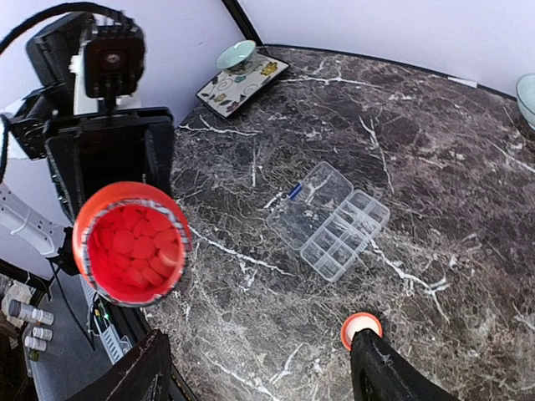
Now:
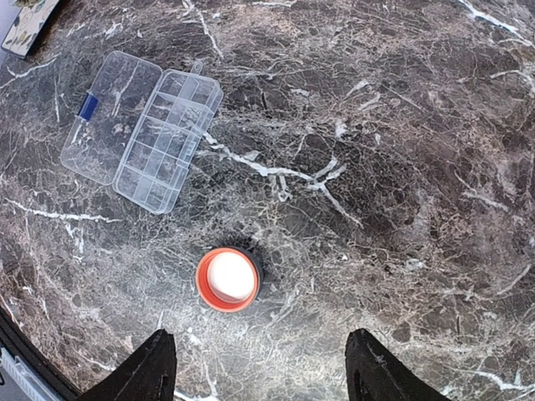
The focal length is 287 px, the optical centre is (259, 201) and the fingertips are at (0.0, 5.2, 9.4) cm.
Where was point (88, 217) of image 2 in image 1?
[265, 264]
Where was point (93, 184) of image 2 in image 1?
[277, 243]
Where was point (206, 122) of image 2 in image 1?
[375, 233]
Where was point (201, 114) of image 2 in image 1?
[372, 227]
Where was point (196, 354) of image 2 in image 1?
[313, 378]
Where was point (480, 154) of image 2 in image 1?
[532, 294]
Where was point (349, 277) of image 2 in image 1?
[432, 352]
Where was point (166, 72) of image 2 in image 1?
[356, 190]
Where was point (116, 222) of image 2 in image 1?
[289, 276]
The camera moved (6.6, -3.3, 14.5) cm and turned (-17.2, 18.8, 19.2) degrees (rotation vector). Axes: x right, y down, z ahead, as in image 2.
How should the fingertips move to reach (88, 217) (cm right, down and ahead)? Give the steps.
Match in image 1: (265, 264)
Lens distortion: too large to triangulate
Estimated depth ≈ 27.4 cm
Right of the camera ≈ -18.7 cm
Down from the camera ≈ 1.8 cm
From the fingertips = (right, down, depth) − fingertips = (-18.7, 1.8, 27.4) − (0.0, 5.2, 9.4) = (-18.7, -3.4, 18.0) cm
Would the fingertips close on that exact spot? no
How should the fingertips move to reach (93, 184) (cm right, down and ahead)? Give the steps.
Match in image 1: (277, 243)
Lens distortion: too large to triangulate
Estimated depth ≈ 27.6 cm
Right of the camera ≈ -18.1 cm
Down from the camera ≈ -1.9 cm
From the fingertips = (right, down, depth) − fingertips = (-18.1, -1.9, 27.6) − (0.0, 5.2, 9.4) = (-18.1, -7.1, 18.2) cm
Would the fingertips close on that exact spot? no
